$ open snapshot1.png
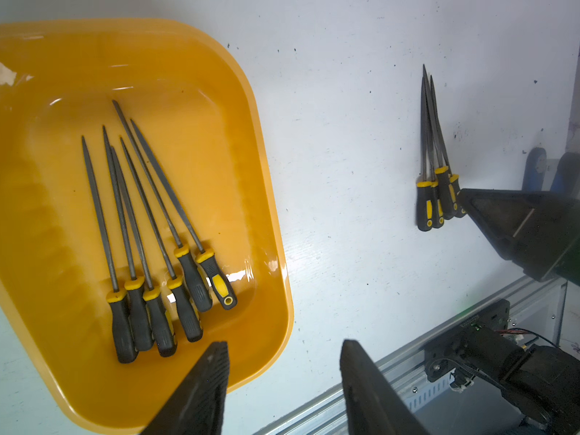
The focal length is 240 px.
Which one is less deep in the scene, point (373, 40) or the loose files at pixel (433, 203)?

Point (373, 40).

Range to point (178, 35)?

About 145 millimetres.

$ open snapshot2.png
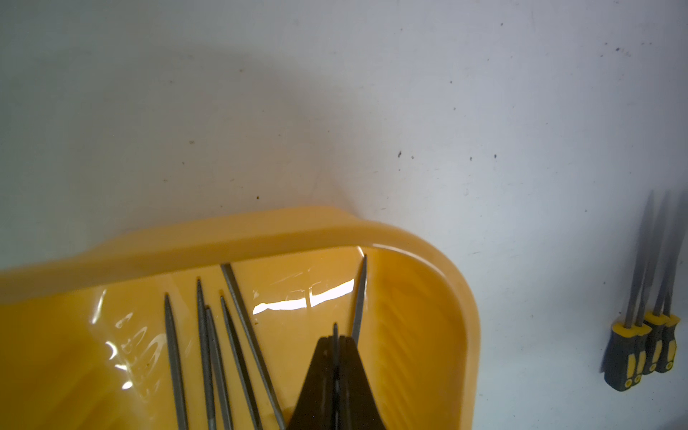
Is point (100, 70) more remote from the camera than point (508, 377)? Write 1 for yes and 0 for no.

0

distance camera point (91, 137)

About 97 millimetres.

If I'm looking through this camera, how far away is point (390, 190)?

About 133 millimetres.

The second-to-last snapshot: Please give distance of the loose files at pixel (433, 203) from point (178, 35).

About 324 millimetres.

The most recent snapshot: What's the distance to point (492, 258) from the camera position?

About 163 millimetres.

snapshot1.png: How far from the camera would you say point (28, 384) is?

About 204 millimetres.

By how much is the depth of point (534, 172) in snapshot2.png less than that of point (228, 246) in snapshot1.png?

88 millimetres.

